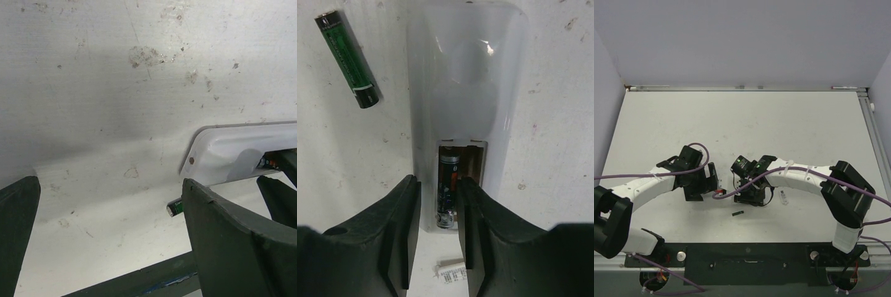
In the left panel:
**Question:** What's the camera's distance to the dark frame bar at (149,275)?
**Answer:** 308 millimetres

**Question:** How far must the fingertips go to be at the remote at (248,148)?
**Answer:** 111 millimetres

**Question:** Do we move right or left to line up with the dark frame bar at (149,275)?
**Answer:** right

